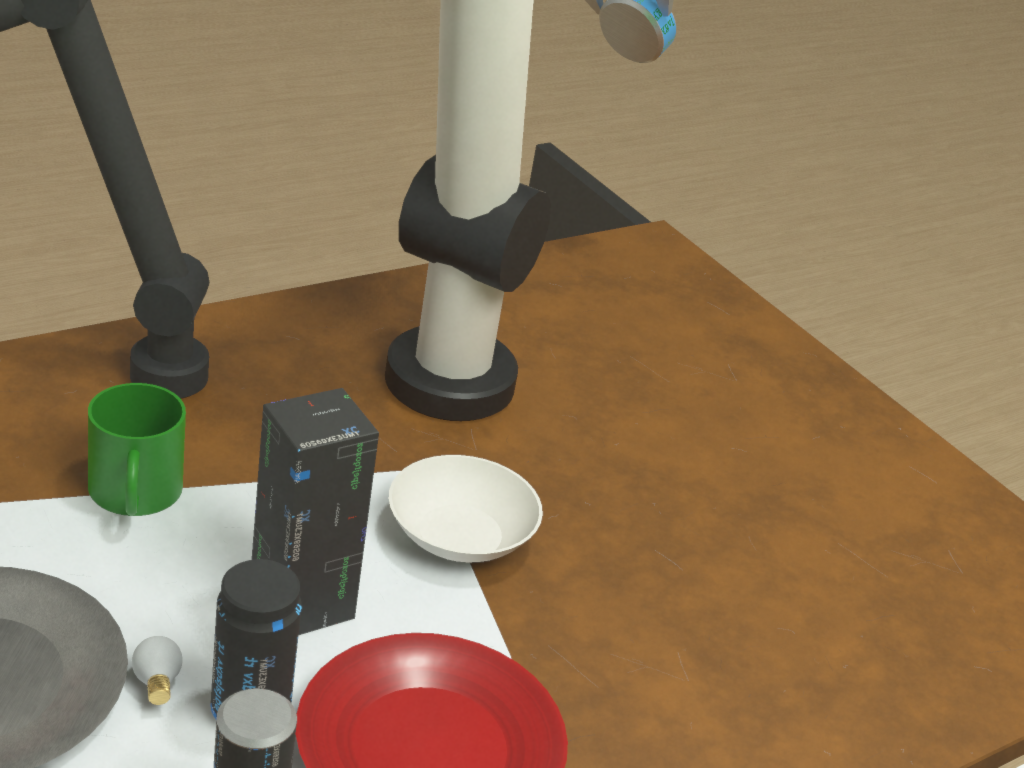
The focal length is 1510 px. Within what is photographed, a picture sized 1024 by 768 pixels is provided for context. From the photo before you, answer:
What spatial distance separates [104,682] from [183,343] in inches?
16.46

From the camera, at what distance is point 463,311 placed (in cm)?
150.5

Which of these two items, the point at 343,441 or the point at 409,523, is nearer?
the point at 343,441

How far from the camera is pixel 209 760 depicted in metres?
1.141

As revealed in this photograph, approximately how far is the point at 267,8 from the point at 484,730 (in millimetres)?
3255

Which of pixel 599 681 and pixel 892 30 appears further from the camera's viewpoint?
pixel 892 30

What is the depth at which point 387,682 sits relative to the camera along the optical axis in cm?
122.5

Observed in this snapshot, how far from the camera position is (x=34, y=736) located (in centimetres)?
112.1

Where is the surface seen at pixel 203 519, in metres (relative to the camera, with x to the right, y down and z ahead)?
(-0.278, 0.122, 1.365)

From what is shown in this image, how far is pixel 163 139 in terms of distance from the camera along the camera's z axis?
3389mm

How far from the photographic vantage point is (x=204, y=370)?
151.2 centimetres

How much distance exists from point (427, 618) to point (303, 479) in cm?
20.9

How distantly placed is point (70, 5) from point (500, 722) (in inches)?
27.57

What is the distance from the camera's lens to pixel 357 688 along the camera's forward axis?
121.1 cm

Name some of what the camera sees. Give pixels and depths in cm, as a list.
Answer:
- mug (136,461): 130.0 cm
- bowl (465,507): 142.9 cm

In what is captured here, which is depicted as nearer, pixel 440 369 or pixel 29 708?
pixel 29 708

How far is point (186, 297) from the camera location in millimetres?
1440

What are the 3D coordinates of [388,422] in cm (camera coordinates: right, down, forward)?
(-12.5, 3.9, 153.1)
